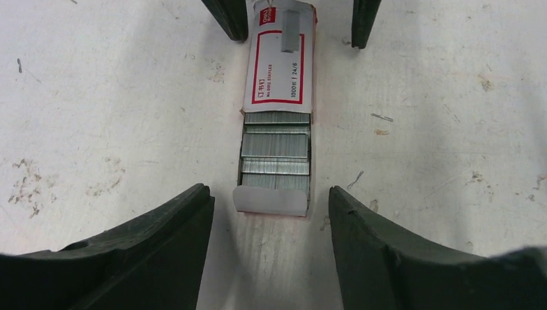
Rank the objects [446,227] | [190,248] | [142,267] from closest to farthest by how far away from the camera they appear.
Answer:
[142,267] → [190,248] → [446,227]

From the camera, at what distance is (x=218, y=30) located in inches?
7.79

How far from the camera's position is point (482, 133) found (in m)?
0.156

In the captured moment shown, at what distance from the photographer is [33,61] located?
0.678 feet

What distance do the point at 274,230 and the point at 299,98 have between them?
68mm

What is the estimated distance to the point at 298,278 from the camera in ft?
0.468

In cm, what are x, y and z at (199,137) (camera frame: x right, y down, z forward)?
(-4.2, -1.0, 17.3)

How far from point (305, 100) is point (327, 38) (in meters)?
0.057

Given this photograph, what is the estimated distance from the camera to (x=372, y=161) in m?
0.157

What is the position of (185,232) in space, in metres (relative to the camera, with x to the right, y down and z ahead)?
(-0.033, 0.029, 0.114)

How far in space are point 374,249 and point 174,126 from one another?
0.444 ft

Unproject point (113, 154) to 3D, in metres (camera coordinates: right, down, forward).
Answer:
(-0.093, 0.000, 0.176)

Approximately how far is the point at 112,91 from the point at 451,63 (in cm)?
20.5

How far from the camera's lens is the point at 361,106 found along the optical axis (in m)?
0.169

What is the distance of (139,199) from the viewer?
0.165m

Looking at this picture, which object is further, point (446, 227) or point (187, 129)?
point (187, 129)

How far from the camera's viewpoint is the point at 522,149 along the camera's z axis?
0.495 ft

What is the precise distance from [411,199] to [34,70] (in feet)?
0.818

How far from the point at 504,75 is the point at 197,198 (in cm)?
17.7

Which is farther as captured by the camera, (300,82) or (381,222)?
(300,82)

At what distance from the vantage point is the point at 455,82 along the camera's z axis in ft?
0.549

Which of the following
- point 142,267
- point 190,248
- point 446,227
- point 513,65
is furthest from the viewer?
point 513,65

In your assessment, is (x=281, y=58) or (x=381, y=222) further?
(x=281, y=58)
